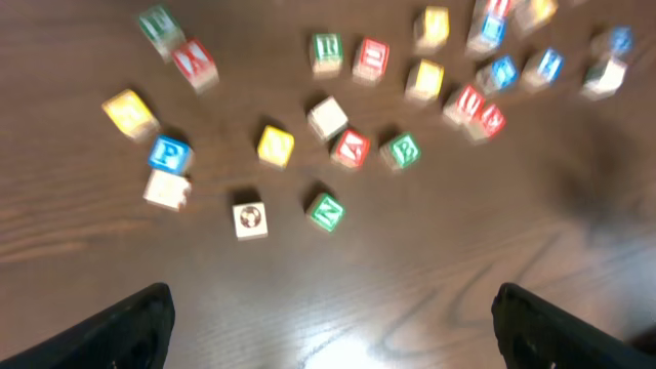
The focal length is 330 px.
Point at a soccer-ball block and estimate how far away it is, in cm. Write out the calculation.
Location: (326, 117)
Opposite edges: (317, 106), (336, 133)
Size in the image = √((336 − 317)² + (133 − 106)²) = 33 px
Real size ≈ 3.4 cm
Distance from the camera = focal length × real size / size in the image = 330 × 3.4 / 33 = 34.0 cm
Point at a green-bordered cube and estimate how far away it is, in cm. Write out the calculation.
Location: (326, 211)
Opposite edges: (312, 202), (339, 221)
Size in the image = √((339 − 312)² + (221 − 202)²) = 33 px
Real size ≈ 3.4 cm
Distance from the camera = focal length × real size / size in the image = 330 × 3.4 / 33 = 34.0 cm
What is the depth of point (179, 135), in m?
0.345
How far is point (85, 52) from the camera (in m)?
0.329
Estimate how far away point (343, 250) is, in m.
0.379
